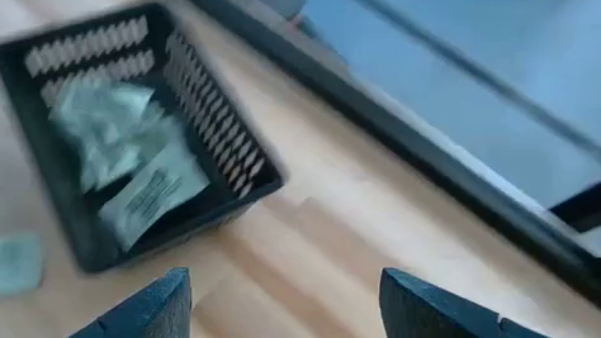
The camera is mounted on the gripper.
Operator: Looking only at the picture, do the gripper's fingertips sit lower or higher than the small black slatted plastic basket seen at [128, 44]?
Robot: lower
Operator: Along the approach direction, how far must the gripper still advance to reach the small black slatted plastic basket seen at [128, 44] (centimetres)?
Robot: 20.0 cm
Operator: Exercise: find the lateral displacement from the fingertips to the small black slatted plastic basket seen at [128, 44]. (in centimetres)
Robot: 9.4 cm left
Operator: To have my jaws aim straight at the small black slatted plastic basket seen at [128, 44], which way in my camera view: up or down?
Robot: up
